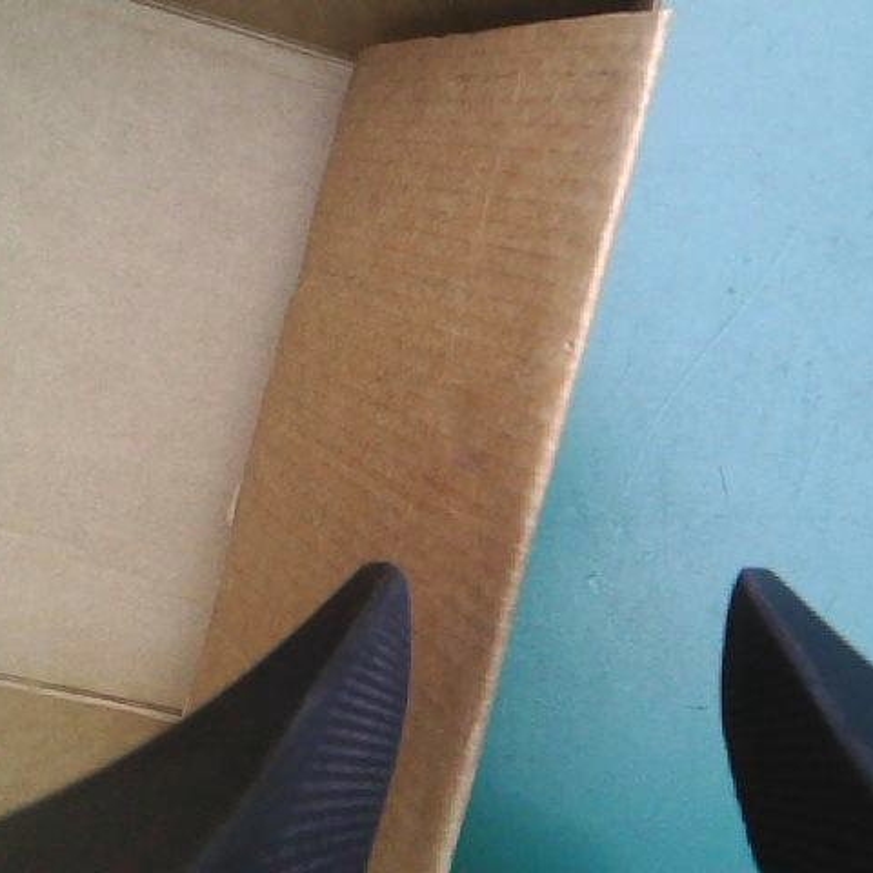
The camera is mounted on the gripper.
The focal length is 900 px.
the box at (219, 431) forward distance from tips along the gripper's axis: 11.6 centimeters
the box at (219, 431) left or right of hand: left
